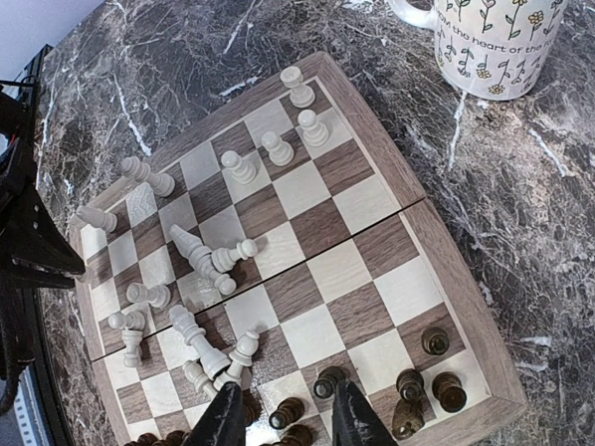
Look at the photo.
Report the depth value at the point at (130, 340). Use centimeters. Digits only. 21.4
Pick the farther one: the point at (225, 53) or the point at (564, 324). point at (225, 53)
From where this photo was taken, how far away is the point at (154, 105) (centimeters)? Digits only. 32.2
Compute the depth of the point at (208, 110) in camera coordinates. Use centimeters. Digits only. 29.5
